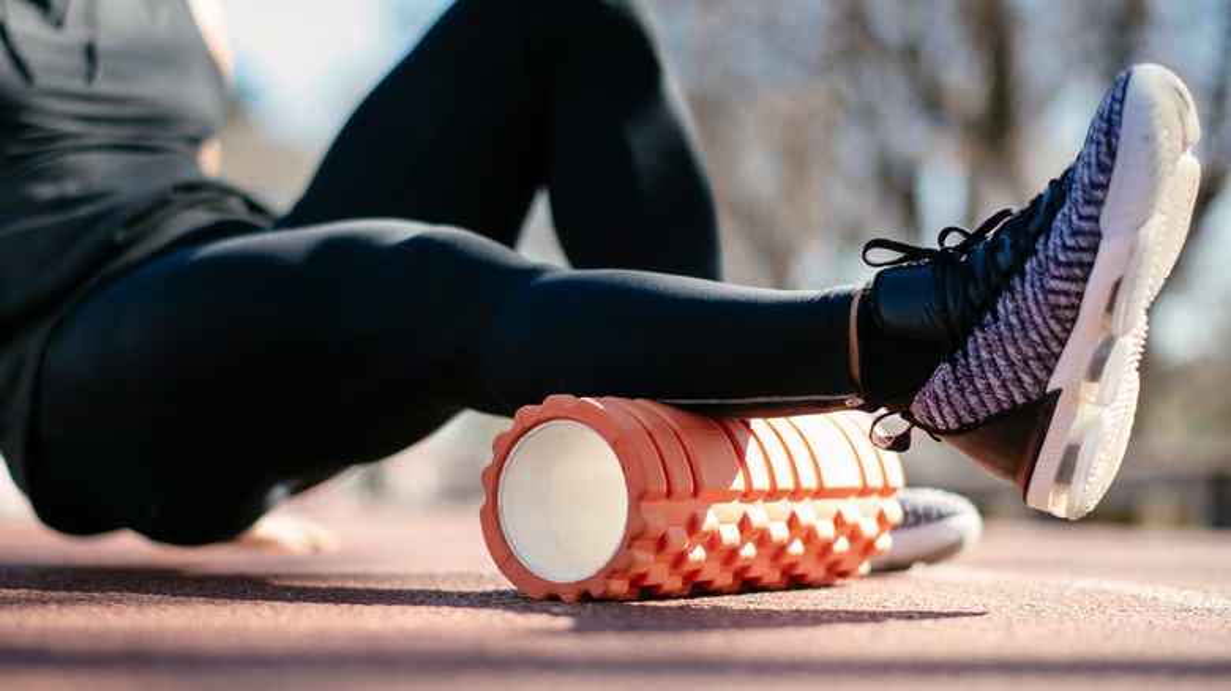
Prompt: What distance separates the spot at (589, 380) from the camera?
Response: 114.0 cm.

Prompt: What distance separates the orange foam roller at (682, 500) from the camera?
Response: 112.1 cm.

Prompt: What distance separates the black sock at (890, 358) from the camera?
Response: 106.7 cm.

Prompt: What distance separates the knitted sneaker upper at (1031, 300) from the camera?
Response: 104.5 cm.

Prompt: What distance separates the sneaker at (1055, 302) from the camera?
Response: 103.6 cm.

